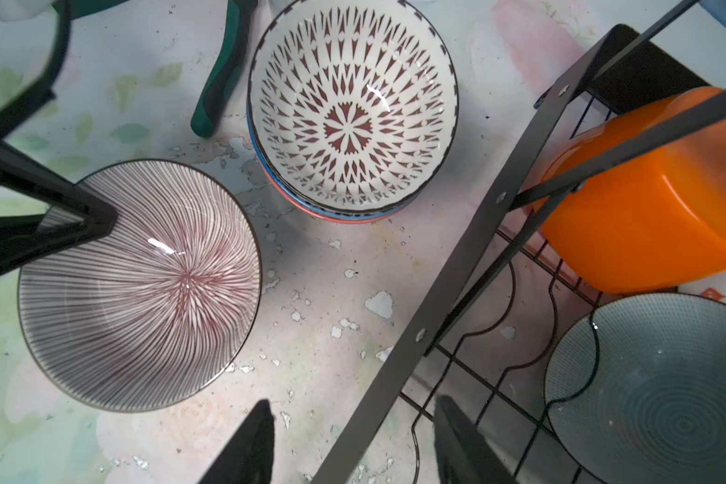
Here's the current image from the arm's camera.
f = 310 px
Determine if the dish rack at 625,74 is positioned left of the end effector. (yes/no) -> No.
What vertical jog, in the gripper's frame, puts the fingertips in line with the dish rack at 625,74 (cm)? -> Up by 8.3 cm.
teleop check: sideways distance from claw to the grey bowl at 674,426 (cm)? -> Right by 17.3 cm.
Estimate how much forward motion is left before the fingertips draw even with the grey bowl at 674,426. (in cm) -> Approximately 4.2 cm.
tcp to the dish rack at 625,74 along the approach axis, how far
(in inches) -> Approximately 7.9 in.
